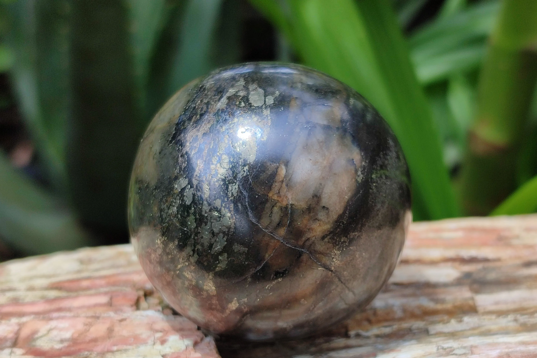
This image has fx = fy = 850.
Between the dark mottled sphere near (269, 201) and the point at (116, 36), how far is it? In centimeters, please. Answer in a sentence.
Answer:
The actual distance between the point at (116, 36) and the dark mottled sphere near (269, 201) is close to 10.4 cm.
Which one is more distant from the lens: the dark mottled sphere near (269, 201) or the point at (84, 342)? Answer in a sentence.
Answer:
Between the dark mottled sphere near (269, 201) and the point at (84, 342), the greater distance from the camera belongs to the point at (84, 342).
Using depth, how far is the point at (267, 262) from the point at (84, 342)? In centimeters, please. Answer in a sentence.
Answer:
From the point at (267, 262) to the point at (84, 342) it is 5.2 cm.
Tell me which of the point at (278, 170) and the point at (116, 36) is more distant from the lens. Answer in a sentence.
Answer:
Between the point at (278, 170) and the point at (116, 36), the greater distance from the camera belongs to the point at (116, 36).
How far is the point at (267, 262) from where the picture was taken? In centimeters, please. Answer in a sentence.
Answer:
The point at (267, 262) appears at a camera distance of 16.3 cm.
